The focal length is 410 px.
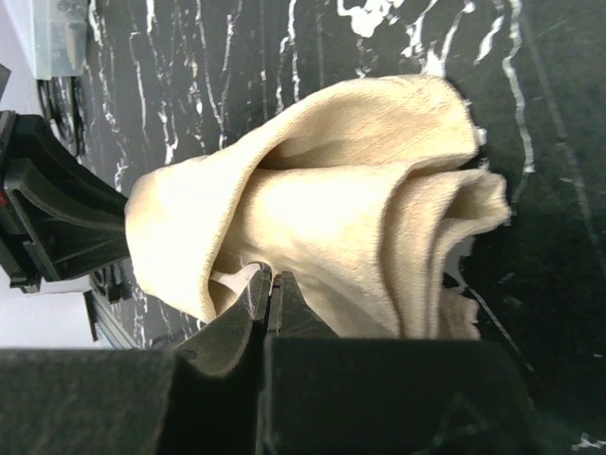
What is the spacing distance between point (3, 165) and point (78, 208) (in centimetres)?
4.7

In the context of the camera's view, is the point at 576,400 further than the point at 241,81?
No

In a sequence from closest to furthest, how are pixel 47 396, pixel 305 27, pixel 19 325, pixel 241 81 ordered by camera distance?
pixel 47 396 → pixel 305 27 → pixel 241 81 → pixel 19 325

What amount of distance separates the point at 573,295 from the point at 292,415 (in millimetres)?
111

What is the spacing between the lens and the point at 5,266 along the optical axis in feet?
0.844

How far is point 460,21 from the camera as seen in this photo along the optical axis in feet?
0.392

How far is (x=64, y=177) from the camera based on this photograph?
0.265m

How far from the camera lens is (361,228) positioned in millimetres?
123

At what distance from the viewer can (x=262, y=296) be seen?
113 millimetres

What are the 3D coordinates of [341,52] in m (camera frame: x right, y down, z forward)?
(0.014, -0.066, 0.156)

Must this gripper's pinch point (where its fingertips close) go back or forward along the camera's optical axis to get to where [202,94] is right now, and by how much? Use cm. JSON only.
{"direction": "forward", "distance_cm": 9.3}

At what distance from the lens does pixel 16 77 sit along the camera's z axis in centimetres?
54.1

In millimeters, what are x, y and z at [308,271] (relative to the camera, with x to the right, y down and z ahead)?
(2, 16, 149)

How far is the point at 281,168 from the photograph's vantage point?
0.160m

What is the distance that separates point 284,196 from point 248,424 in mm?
96

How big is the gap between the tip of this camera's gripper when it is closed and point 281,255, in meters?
0.012

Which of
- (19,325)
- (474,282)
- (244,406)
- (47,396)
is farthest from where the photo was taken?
(19,325)

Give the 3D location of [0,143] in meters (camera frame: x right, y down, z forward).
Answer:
(-0.173, -0.048, 0.228)

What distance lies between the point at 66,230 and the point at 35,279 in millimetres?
45

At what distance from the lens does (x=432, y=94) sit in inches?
4.96

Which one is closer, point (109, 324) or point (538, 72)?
point (538, 72)

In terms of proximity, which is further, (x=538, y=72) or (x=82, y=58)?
(x=82, y=58)

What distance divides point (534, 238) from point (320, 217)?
63 millimetres

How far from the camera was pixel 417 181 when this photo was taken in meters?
0.121

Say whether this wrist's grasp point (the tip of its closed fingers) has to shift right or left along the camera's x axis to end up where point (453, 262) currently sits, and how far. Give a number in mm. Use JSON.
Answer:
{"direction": "right", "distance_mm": 62}

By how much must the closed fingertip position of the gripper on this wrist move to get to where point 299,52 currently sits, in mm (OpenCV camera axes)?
(10, -92, 24)

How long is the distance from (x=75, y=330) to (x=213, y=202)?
2.055 feet
